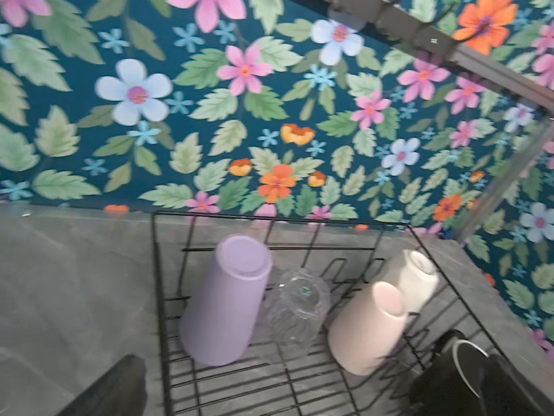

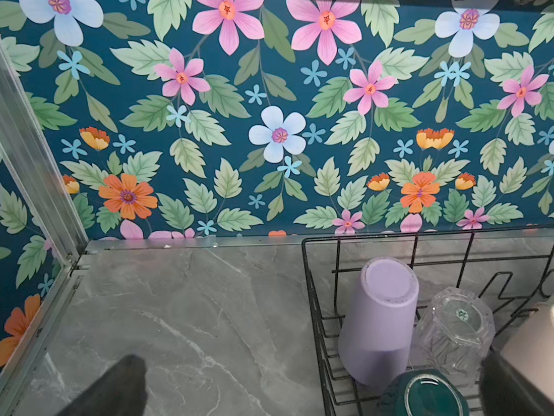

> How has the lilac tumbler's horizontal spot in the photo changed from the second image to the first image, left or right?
Left
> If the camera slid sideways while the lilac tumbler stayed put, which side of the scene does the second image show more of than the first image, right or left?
Left
